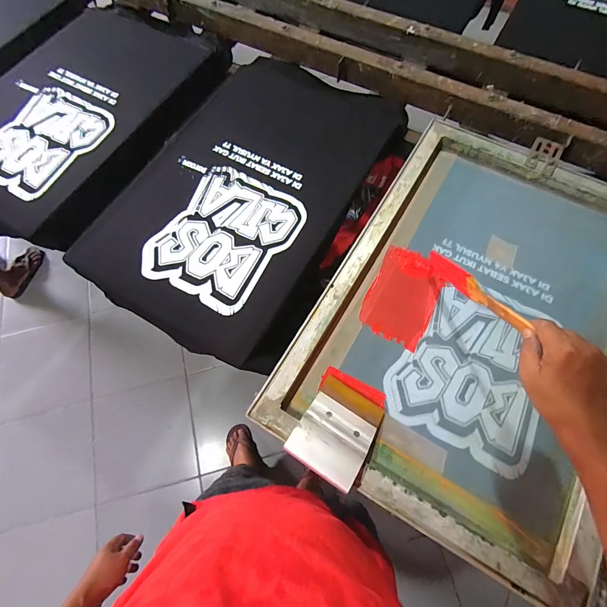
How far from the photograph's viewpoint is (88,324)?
5.081ft

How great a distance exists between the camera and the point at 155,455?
1.32 m

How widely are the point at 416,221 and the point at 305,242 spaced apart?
20.9 centimetres

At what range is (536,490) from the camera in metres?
0.47

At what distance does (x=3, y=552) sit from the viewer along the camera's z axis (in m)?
1.26

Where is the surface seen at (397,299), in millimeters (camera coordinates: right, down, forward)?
(159, -8, 573)

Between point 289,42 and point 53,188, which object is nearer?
point 53,188

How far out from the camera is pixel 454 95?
2.255ft

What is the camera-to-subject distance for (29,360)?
58.92 inches

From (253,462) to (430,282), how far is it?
1056 mm

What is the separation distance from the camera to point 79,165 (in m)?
0.70

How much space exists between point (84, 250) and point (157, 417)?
0.97 meters

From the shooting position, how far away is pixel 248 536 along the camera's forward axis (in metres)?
0.34

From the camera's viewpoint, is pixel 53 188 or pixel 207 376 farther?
pixel 207 376

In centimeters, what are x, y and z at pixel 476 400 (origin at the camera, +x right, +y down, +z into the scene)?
(25.9, 14.5, 50.8)

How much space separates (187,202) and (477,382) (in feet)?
1.98

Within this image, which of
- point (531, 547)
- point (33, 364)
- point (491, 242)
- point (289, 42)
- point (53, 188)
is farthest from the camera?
point (33, 364)

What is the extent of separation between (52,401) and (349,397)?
5.113 feet

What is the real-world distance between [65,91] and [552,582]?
1230 millimetres

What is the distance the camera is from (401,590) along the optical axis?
1150mm

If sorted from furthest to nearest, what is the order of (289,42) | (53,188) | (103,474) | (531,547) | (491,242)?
(103,474)
(289,42)
(53,188)
(491,242)
(531,547)

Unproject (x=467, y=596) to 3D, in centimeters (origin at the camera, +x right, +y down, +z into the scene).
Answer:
(54.0, 96.2, 111.1)

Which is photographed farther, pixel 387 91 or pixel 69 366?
pixel 69 366
